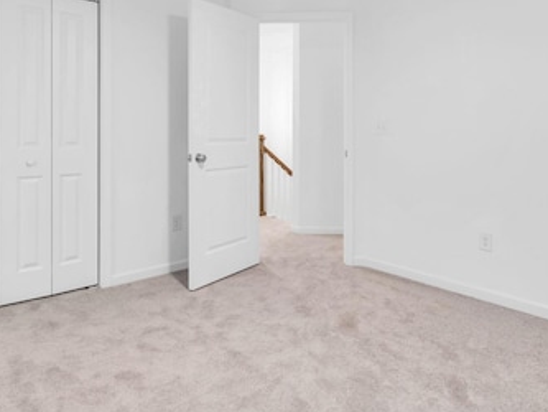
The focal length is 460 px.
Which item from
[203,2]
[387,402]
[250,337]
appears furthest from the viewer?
[203,2]

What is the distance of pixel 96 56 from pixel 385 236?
246cm

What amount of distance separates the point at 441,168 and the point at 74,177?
2480 millimetres

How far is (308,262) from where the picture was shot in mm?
3900

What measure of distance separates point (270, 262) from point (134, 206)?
3.93 feet

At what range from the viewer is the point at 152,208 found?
348 cm

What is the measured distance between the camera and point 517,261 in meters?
2.82

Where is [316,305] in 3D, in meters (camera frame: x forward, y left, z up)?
(2.93, -0.27, -0.60)

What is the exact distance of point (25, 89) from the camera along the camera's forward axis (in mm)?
2834

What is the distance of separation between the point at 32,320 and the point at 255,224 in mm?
1650

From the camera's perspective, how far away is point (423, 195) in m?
3.28

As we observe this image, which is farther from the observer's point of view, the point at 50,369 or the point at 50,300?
the point at 50,300

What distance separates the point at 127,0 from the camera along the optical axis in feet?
10.3

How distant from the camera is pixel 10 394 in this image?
2.01 meters

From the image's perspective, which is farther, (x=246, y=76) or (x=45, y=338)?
(x=246, y=76)

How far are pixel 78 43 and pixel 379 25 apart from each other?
2.15 m

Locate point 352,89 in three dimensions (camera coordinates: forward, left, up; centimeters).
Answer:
(361, -64, 94)

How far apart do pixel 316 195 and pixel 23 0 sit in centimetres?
325

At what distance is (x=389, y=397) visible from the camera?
76.0 inches

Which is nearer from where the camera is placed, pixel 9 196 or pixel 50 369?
pixel 50 369

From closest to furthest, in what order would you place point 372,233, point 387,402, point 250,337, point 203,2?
point 387,402 → point 250,337 → point 203,2 → point 372,233

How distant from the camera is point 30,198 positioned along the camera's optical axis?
2.96 m

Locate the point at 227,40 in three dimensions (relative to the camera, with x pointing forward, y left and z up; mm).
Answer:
(3305, 338, 1224)
